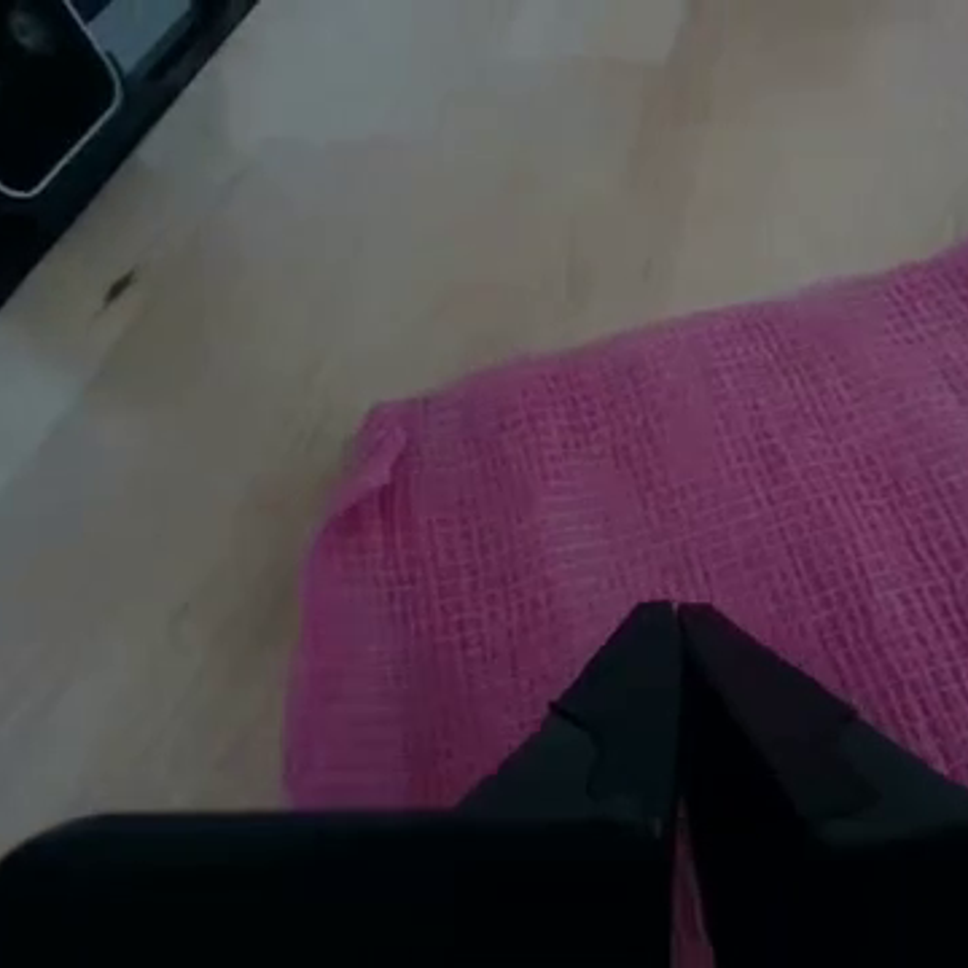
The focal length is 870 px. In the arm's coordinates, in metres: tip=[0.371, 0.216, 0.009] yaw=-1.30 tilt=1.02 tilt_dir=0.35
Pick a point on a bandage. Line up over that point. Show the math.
Bandage: pixel (649, 549)
Where the gripper would land: (679, 668)
Offset right in the picture ≈ -0.003 m
Offset up in the picture ≈ 0.019 m
Picture right, in the arm's axes = (cos(yaw), sin(yaw)) = (cos(-1.30), sin(-1.30)) = (0.267, -0.964)
Picture up, in the arm's axes = (-sin(yaw), cos(yaw)) = (0.964, 0.267)
Move = offset right × picture right + offset up × picture up = -0.003 × (0.267, -0.964) + 0.019 × (0.964, 0.267) = (0.018, 0.008) m
New position = tip + move = (0.371, 0.216) + (0.018, 0.008) = (0.389, 0.224) m
Distance to move = √(0.018² + 0.008²) = 0.01970 m
Already lined up (within 0.02 m)? 0.01970 < 0.02, so yes
